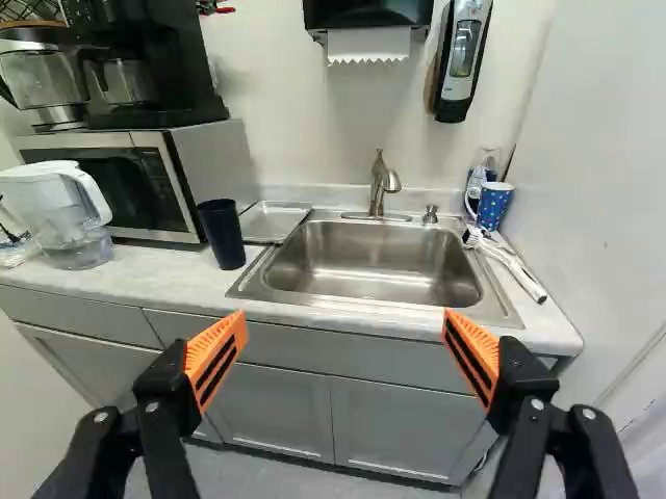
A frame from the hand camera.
please estimate depth for the blue patterned cup located at (493, 206)
Answer in a sentence. The blue patterned cup located at (493, 206) sits 71.9 cm from the camera.
How far from the blue patterned cup located at (493, 206) is the flat metal tray located at (274, 220)? Answer in a sentence. The Euclidean distance from the flat metal tray located at (274, 220) to the blue patterned cup located at (493, 206) measures 68.8 cm.
how far away is the dark blue cup located at (223, 235) from the camera in this shot
Answer in a sentence. Looking through the camera, the dark blue cup located at (223, 235) is about 56.1 cm away.
How far off is the flat metal tray located at (274, 220) from whoever took this picture? Answer in a sentence. Seen from the camera, the flat metal tray located at (274, 220) lies at a depth of 84.5 cm.
camera to the white brush located at (505, 258) distance pls
Answer in a sentence. The white brush located at (505, 258) lies at roughly 61.7 cm from the camera.
How far would I have to move to get from the steel sink located at (365, 304) to the white brush located at (505, 258) in a straight line? Answer in a sentence. Measured in 3D, the distance from the steel sink located at (365, 304) to the white brush located at (505, 258) is 38.6 cm.
Is the surface at (114, 206) further away from the camera than the surface at (574, 151)? yes
